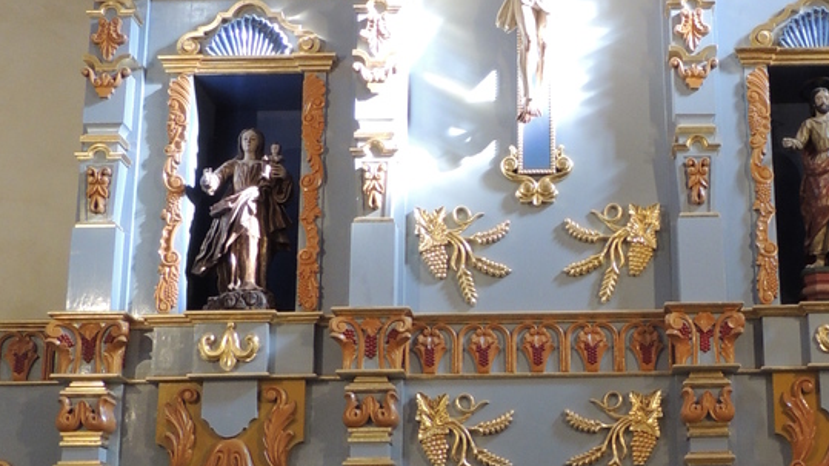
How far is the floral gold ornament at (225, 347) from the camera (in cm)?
658.2
